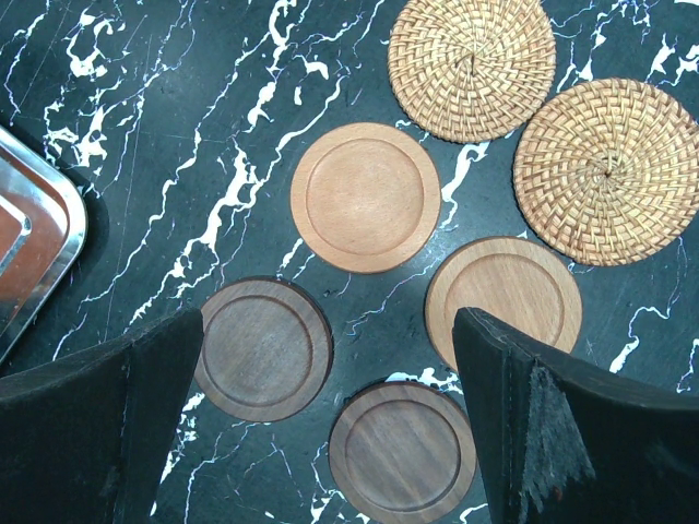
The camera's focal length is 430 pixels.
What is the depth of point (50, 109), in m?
0.276
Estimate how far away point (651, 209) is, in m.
0.244
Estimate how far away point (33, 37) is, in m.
0.275
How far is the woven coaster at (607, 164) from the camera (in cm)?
24.8
